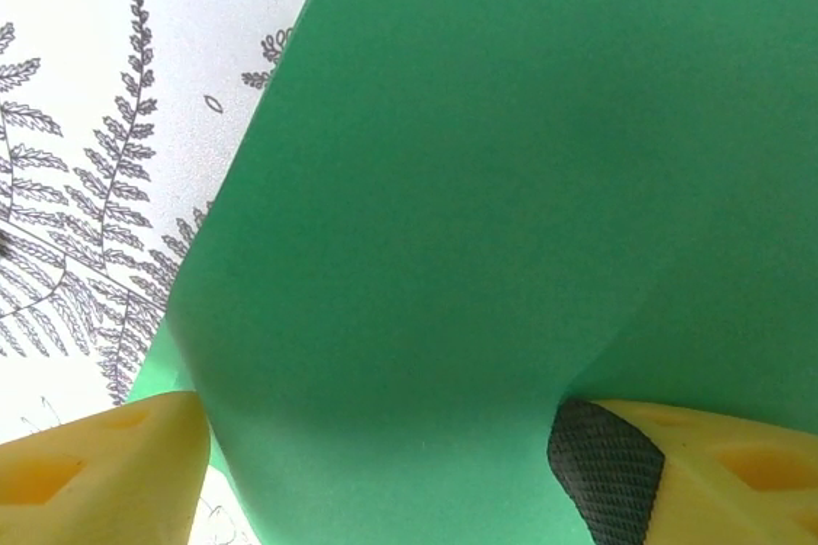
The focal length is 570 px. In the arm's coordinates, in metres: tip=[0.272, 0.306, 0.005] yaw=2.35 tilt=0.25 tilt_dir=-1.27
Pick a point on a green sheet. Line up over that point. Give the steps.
Green sheet: at (542, 169)
Going straight down, the gripper lands at: (400, 413)
Error right in the image ≈ 0.020 m
Error up in the image ≈ 0.043 m
Image right, in the arm's axes = (cos(yaw), sin(yaw)) = (cos(2.35), sin(2.35)) = (-0.703, 0.711)
Image up, in the arm's axes = (-sin(yaw), cos(yaw)) = (-0.711, -0.703)
Move = error right × image right + error up × image up = 0.020 × (-0.703, 0.711) + 0.043 × (-0.711, -0.703) = (-0.045, -0.016) m
Goal = tip + move = (0.272, 0.306) + (-0.045, -0.016) = (0.227, 0.290) m
Distance to move = √((-0.045)² + (-0.016)²) = 0.048 m
Lined up already (within 0.02 m)? 0.048 ≥ 0.02, so no
